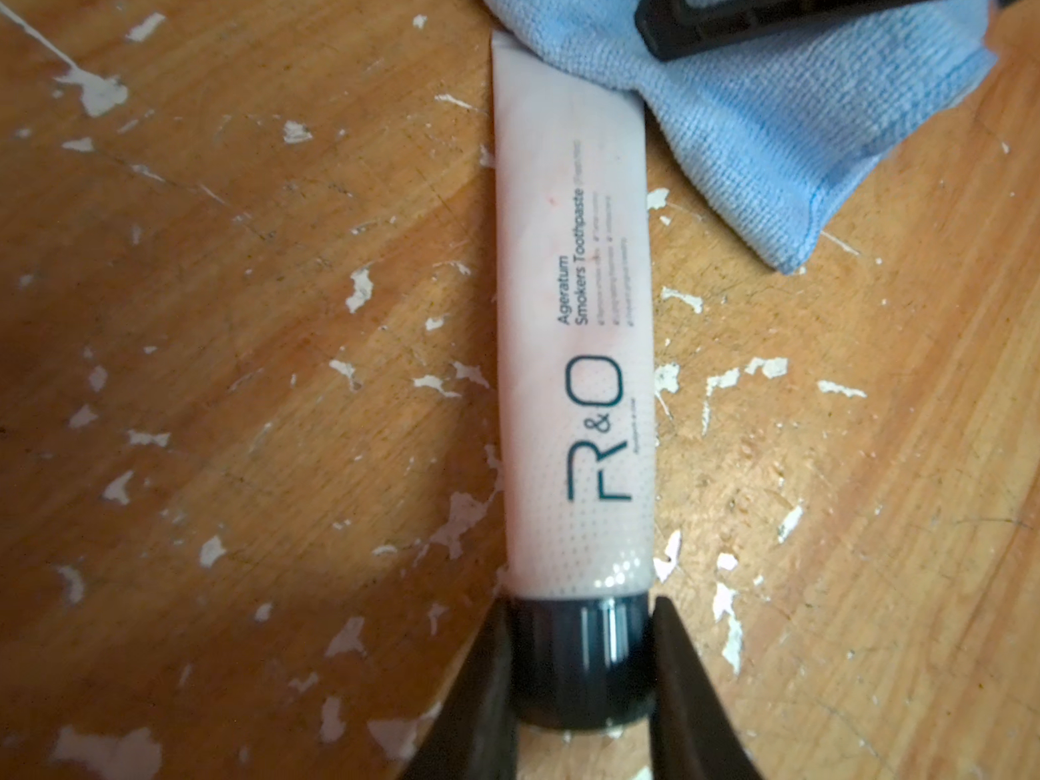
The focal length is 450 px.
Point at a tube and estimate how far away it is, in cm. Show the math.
Location: (576, 314)
Edges: (570, 75), (583, 729)
Size in pixels = sqrt((583 - 570)^2 + (729 - 75)^2) = 654 px
True size ≈ 14.8 cm
Distance from the camera = focal length * true size / size in pixels = 450 * 14.8 / 654 = 10.2 cm
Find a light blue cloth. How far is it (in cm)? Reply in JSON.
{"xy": [781, 114], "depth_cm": 13.4}
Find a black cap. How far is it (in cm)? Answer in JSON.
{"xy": [581, 642], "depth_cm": 8.0}
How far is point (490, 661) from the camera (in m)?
0.07
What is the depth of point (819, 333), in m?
0.15
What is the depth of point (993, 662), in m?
0.14
